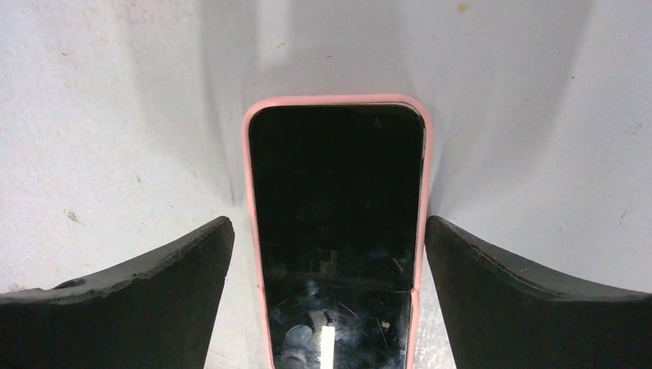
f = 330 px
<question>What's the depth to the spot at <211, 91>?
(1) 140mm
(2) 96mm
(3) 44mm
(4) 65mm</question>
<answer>1</answer>
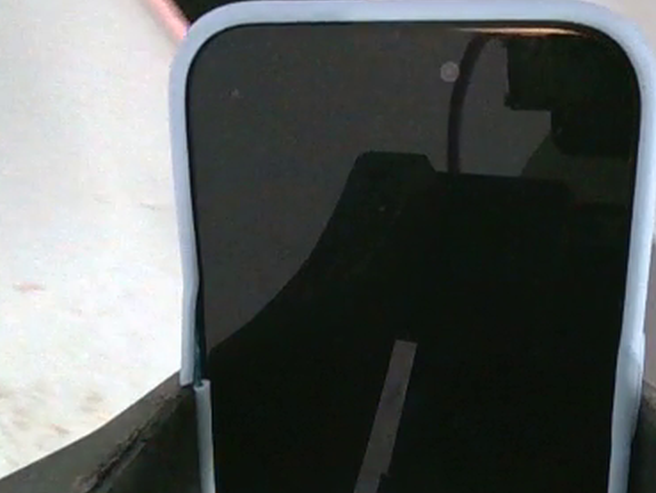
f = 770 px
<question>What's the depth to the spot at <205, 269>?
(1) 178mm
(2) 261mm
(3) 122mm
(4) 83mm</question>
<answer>3</answer>
